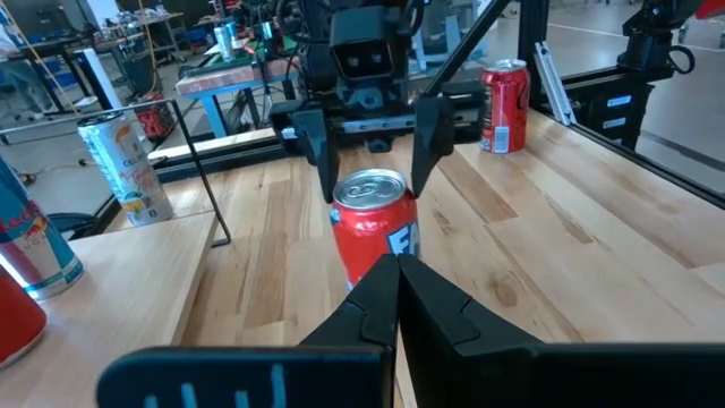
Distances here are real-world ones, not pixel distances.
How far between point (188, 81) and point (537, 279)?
1643mm

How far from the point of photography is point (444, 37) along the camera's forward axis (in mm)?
2585

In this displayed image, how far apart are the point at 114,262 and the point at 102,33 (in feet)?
16.00

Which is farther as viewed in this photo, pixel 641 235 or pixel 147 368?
pixel 641 235

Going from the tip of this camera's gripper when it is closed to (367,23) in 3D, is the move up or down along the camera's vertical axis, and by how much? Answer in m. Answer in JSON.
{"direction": "up", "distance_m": 0.155}

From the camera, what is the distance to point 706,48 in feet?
10.94

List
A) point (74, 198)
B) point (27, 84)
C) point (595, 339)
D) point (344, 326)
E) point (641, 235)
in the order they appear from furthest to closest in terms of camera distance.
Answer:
point (27, 84)
point (74, 198)
point (641, 235)
point (595, 339)
point (344, 326)

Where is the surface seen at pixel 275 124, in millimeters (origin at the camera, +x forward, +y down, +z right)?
(325, -74, -79)

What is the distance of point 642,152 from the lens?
81.14 inches

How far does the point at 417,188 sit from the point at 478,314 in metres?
0.20

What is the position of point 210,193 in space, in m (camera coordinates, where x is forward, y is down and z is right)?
(0.426, -0.016, -0.180)

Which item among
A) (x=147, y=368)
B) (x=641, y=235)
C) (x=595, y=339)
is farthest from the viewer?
(x=641, y=235)

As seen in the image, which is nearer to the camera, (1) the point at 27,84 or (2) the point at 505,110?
(2) the point at 505,110

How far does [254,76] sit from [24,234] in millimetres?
1393

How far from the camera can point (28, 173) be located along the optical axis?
333.0cm

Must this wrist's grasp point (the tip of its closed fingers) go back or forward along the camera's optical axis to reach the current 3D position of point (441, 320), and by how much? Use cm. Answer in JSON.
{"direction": "back", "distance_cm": 4.3}

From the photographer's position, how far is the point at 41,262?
1.086ft

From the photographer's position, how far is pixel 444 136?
302 mm

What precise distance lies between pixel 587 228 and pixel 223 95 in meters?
1.74

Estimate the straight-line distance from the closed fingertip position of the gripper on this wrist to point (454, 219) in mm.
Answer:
328

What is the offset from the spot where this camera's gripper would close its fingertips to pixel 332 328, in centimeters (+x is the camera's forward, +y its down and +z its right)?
(-4.6, 0.2, -1.6)

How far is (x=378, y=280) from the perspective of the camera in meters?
0.09

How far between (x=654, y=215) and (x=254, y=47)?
1743mm

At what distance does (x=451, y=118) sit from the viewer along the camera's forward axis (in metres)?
0.29

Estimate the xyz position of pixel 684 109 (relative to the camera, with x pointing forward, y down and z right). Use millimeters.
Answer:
(2434, -657, 2146)

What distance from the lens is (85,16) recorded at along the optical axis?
12.593 feet

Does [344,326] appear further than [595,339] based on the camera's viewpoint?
No
